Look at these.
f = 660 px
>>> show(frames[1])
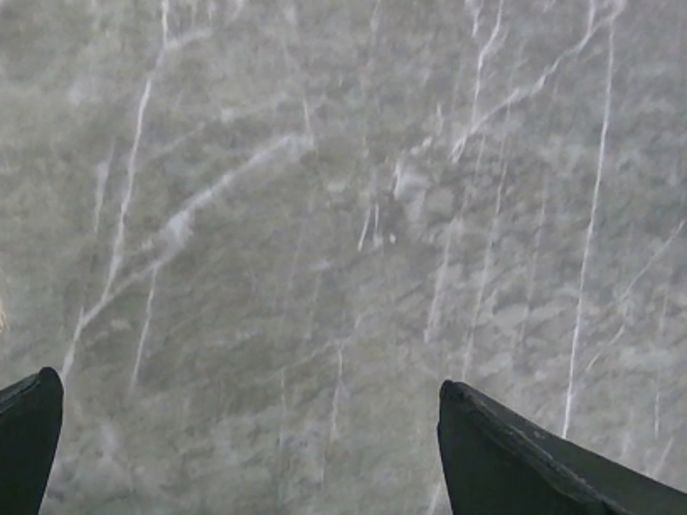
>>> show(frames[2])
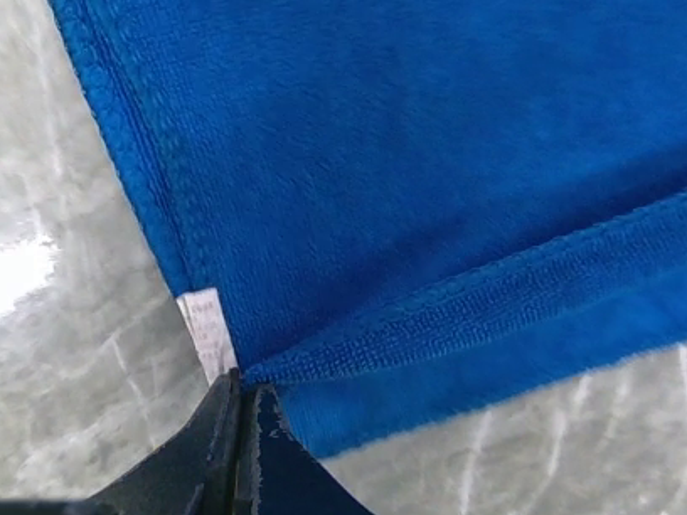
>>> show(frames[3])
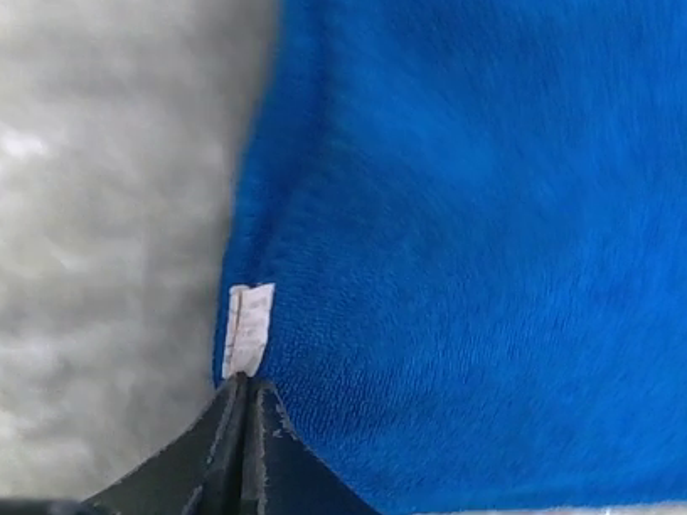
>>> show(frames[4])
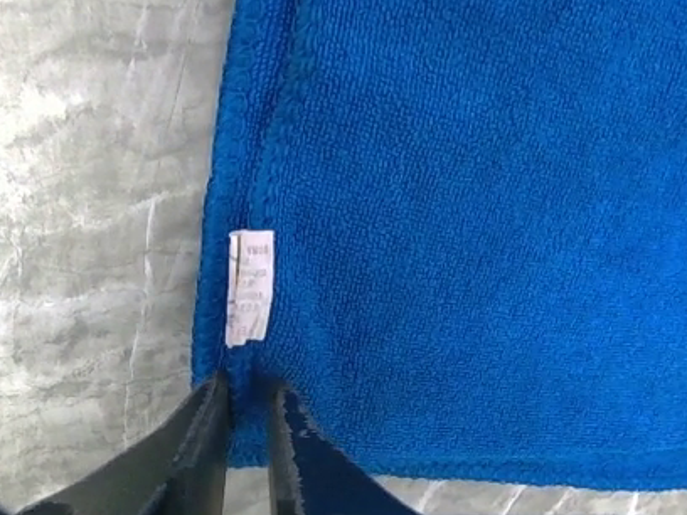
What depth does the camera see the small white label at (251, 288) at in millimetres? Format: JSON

{"result_mm": 141}

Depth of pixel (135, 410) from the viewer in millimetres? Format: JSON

{"result_mm": 147}

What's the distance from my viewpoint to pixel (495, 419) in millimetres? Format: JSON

{"result_mm": 177}

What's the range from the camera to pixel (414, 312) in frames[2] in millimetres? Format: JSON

{"result_mm": 164}

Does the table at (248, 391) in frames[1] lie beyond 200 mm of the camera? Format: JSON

{"result": true}

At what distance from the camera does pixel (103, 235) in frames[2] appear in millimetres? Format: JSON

{"result_mm": 142}

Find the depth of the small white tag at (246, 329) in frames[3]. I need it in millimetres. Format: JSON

{"result_mm": 144}

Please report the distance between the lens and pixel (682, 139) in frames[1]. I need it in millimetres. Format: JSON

{"result_mm": 514}

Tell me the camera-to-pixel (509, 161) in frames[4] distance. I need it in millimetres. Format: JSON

{"result_mm": 152}

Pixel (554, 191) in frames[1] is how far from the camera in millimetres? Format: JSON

{"result_mm": 441}

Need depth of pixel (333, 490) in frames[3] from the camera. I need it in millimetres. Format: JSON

{"result_mm": 83}

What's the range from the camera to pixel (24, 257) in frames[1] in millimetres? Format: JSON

{"result_mm": 280}

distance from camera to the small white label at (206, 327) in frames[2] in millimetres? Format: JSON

{"result_mm": 157}

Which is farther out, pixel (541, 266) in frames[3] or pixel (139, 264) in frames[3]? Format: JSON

{"result": "pixel (541, 266) in frames[3]"}

